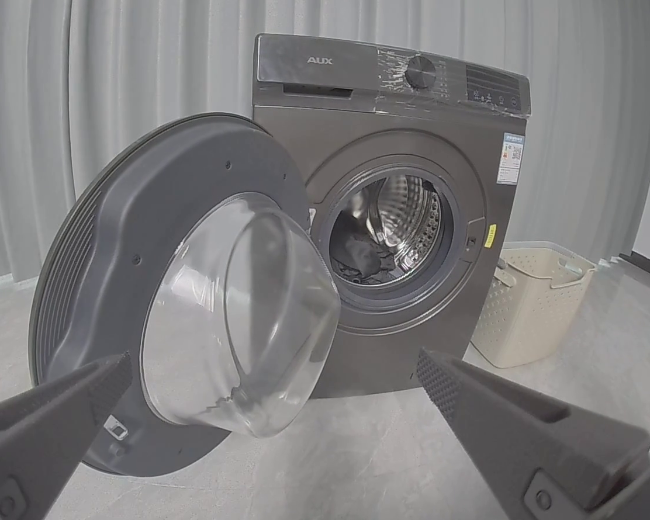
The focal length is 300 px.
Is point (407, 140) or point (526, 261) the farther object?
point (526, 261)

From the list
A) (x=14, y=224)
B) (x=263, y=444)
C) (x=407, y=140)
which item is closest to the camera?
(x=407, y=140)

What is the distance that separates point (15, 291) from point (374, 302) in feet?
4.55

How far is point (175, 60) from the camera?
2.463 ft

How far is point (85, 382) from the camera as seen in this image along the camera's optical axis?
0.224ft

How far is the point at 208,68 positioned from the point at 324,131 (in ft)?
2.12

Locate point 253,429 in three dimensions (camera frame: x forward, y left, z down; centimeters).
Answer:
(28.1, 6.4, 17.0)

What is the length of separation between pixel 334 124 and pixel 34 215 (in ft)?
3.74

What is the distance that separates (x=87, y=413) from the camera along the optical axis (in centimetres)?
6.7

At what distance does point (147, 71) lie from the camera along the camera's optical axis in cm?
76.5

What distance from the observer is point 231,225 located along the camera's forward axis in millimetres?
278

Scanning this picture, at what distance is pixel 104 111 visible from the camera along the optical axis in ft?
2.54

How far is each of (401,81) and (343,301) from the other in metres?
0.45

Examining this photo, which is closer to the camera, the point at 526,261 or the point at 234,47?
the point at 234,47

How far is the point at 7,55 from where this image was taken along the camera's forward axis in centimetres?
53.5

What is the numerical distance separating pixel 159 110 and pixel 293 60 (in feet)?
2.20

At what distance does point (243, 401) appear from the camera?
0.897ft

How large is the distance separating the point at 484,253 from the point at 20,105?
1.53m

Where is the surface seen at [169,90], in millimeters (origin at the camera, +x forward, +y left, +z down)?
(800, 498, -546)

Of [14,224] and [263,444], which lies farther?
[14,224]

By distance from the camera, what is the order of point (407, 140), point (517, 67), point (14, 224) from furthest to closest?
point (517, 67) > point (14, 224) > point (407, 140)

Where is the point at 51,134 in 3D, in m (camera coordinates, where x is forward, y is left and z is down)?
(0.722, 0.945, -0.409)

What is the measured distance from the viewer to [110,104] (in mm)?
764
